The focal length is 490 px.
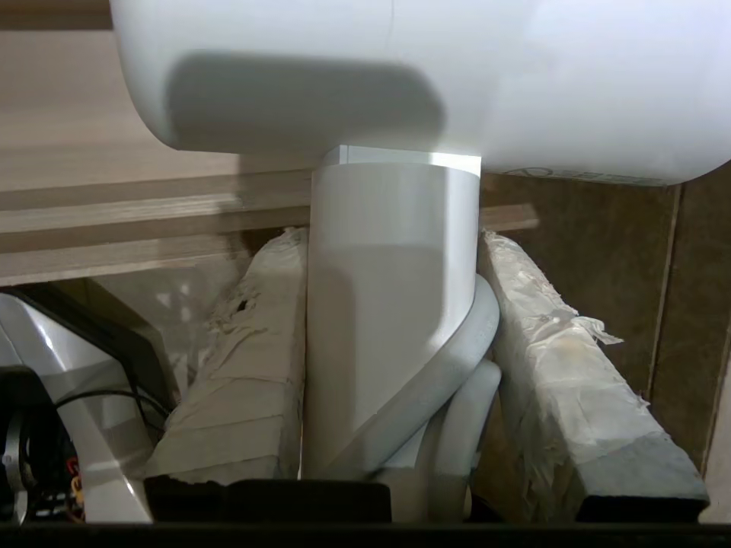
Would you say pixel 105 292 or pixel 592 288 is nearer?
pixel 592 288

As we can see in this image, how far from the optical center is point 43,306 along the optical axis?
0.567 metres

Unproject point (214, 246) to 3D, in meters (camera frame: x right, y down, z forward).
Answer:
(-0.114, -0.021, 0.367)

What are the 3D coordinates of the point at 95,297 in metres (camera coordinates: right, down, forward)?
(-0.431, 0.037, 0.769)

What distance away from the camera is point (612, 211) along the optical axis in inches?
17.79

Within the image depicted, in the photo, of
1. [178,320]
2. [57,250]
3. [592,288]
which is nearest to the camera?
[57,250]

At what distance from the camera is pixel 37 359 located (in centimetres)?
55.6

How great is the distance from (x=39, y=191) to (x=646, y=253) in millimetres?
585

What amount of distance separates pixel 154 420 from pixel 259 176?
38.5 cm

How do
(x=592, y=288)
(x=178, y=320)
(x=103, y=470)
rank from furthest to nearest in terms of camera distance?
(x=178, y=320), (x=103, y=470), (x=592, y=288)

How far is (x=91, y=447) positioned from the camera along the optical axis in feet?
2.009

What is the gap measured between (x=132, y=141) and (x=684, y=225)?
51.9 centimetres

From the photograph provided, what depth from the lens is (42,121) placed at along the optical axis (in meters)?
0.481

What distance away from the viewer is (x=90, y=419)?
1.962ft

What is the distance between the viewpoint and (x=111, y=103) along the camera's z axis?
494 millimetres

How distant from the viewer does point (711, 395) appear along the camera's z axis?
1.228 ft

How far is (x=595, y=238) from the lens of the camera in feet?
1.563

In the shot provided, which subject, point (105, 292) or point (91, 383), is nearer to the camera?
point (91, 383)

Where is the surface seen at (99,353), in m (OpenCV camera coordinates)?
(-0.332, 0.099, 0.600)

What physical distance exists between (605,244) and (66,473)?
70.8 centimetres

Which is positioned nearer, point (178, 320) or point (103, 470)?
point (103, 470)

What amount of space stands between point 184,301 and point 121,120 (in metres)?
0.376

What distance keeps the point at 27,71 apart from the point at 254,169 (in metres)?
0.234
